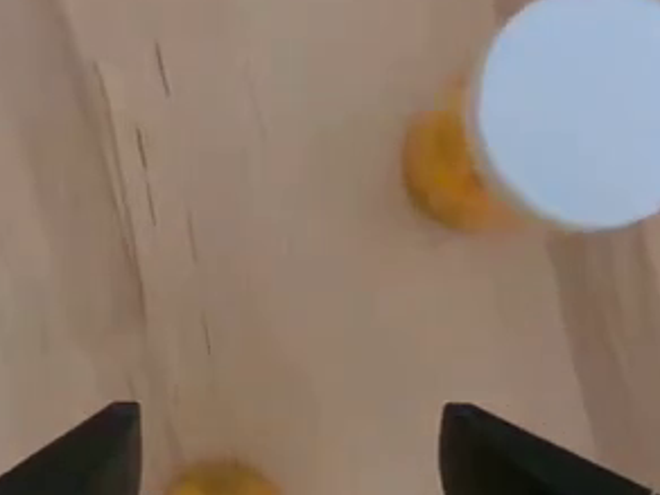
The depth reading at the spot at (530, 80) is 12.2 centimetres.
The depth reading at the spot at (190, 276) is 19.5 centimetres.
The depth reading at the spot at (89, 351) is 18.9 centimetres.
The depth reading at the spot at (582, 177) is 12.2 centimetres.
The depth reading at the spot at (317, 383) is 20.0 centimetres.
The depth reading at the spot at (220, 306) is 19.6 centimetres.
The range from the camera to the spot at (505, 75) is 12.2 centimetres.
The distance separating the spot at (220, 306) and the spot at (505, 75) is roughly 10.3 centimetres.
